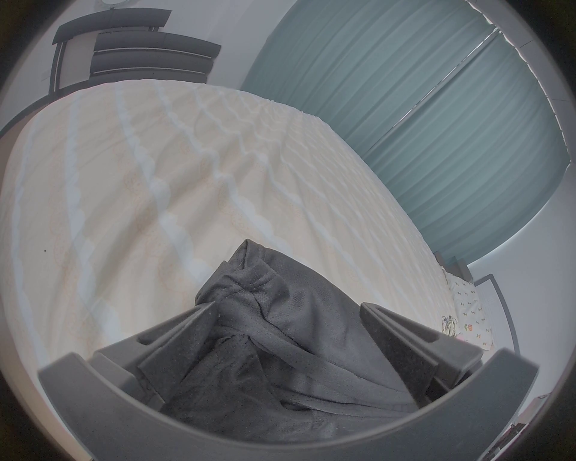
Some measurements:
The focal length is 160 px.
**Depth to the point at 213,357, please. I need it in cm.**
The depth is 7.2 centimeters.

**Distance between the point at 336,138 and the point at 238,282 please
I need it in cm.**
Straight line: 102.7 centimeters.

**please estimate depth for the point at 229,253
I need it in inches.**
It's about 5.0 inches away.

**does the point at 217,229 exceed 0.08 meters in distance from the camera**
yes

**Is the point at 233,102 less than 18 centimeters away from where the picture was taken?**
no

